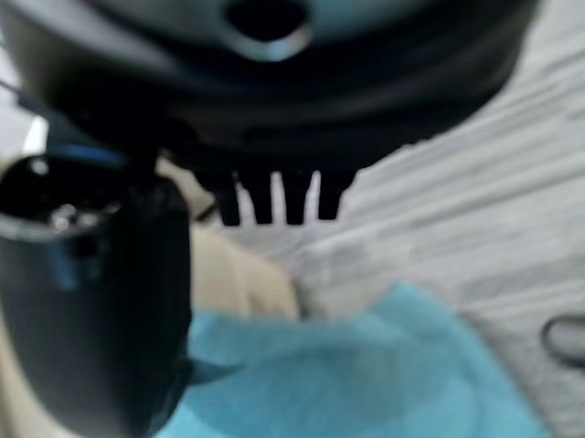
The direct distance between the surface at <163, 203> and the surface at <154, 251> works out to 13 mm.
Looking through the camera, the surface at <65, 391> is about 68 mm away.
Between the surface at <184, 320> and the surface at <59, 229>, the one more in the foreground is the surface at <59, 229>.
The surface at <154, 251> has a depth from the camera of 70 mm.
Seen from the camera, the surface at <163, 203> lies at a depth of 73 mm.
